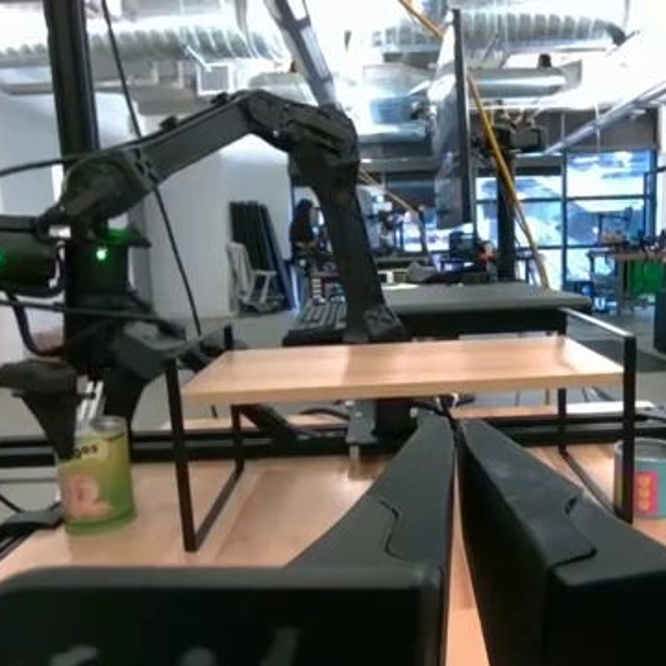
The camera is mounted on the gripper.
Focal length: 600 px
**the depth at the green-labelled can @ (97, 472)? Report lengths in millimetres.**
574

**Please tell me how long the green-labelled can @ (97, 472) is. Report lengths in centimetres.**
10.9

